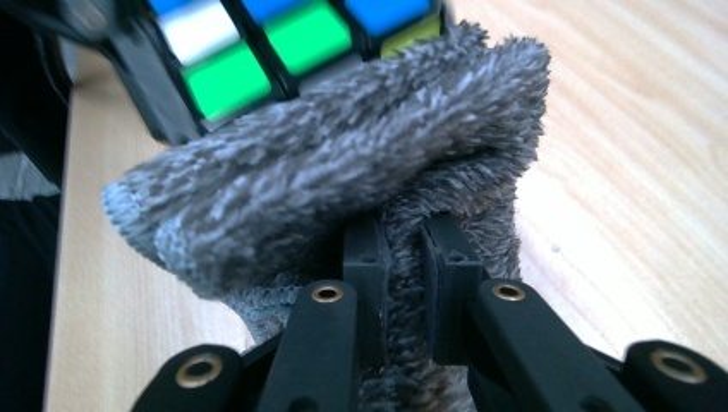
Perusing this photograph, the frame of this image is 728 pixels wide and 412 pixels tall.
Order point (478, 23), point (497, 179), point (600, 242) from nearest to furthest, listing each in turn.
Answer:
point (497, 179), point (600, 242), point (478, 23)

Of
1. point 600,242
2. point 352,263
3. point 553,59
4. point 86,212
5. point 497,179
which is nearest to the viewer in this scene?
point 352,263

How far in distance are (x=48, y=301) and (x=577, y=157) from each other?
332 millimetres

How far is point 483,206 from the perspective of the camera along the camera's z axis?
9.7cm

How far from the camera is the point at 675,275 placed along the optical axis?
0.173 m

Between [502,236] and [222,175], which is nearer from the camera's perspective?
[222,175]

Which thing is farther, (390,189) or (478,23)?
(478,23)

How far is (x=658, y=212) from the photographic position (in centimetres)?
19.2

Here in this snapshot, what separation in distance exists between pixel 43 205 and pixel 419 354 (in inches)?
12.98

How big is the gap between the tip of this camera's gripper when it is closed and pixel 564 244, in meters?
0.116

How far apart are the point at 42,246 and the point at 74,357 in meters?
0.133

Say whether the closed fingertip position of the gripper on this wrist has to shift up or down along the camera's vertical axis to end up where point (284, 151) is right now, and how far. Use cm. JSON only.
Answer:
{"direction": "up", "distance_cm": 1.7}

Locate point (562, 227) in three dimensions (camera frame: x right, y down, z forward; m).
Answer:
(0.101, 0.011, 0.189)

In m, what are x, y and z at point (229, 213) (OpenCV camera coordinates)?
(-0.025, 0.002, 0.070)

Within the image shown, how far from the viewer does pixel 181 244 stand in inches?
2.67

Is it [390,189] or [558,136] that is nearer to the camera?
[390,189]

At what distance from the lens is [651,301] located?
0.167 metres

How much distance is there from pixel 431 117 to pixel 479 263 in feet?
0.104

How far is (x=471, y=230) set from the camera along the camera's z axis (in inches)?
3.89

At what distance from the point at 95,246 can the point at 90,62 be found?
0.546ft

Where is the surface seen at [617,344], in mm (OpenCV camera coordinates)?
(108, 59, 158)

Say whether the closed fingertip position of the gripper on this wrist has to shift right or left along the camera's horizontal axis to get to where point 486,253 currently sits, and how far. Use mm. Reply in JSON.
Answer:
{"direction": "right", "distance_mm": 24}

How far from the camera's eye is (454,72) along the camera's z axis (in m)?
0.082

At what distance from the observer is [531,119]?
90mm

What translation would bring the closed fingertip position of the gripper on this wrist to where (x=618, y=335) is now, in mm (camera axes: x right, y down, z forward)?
(102, 50, 48)

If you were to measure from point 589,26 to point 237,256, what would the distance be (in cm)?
31.9

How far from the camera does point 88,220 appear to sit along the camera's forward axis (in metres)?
0.201
